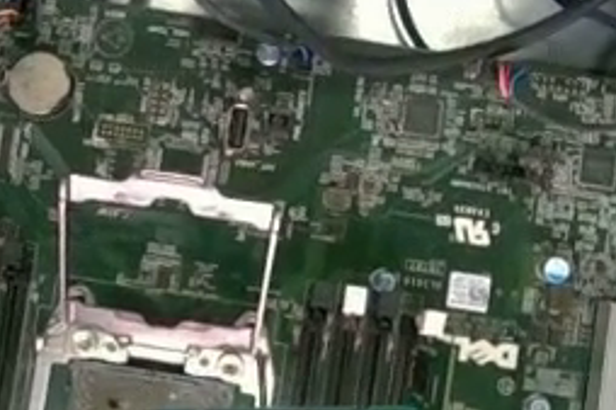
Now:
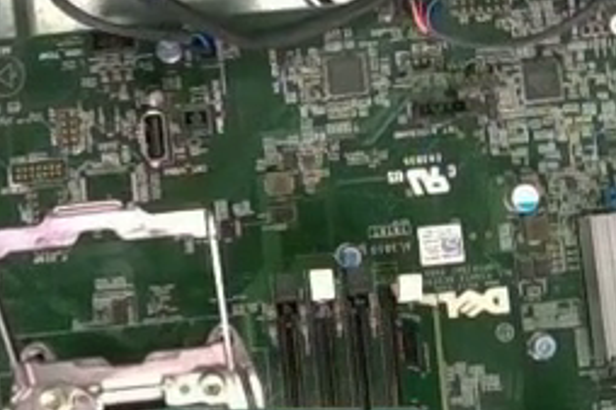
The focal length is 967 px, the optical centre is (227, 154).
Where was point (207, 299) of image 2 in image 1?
[245, 286]
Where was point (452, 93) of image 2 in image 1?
[514, 158]
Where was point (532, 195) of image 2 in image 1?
[563, 269]
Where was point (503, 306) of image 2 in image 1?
[510, 362]
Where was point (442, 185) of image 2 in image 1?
[483, 239]
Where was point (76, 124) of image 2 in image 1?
[166, 98]
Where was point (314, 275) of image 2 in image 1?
[349, 289]
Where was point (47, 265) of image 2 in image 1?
[107, 218]
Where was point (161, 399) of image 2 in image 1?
[181, 365]
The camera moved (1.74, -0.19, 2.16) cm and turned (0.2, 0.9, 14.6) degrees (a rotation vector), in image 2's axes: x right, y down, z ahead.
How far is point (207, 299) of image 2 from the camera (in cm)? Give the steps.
Match in image 1: (245, 286)
Lens distortion: small
Without the rotation = (245, 286) rotated by (-0.2, -0.9, -14.6) degrees = (263, 282)
Parallax in x = 263 - 207 = 56 px
Pixels from centre = 263 - 227 = 36 px
Depth = (focal length * move right - pixels from centre * move ahead) / parallax = (967 * 1.74 - 36 * 2.16) / 56 = (1682.58 - 77.76) / 56 = 1604.82 / 56 = 28.7 cm
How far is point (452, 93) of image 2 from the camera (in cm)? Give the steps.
Match in image 1: (514, 158)
Lens distortion: small
Without the rotation = (514, 158) rotated by (-0.2, -0.9, -14.6) degrees = (490, 91)
Parallax in x = 490 - 452 = 38 px
Pixels from centre = 490 - 227 = 263 px
Depth = (focal length * move right - pixels from centre * move ahead) / parallax = (967 * 1.74 - 263 * 2.16) / 38 = (1682.58 - 568.08) / 38 = 1114.5 / 38 = 29.3 cm
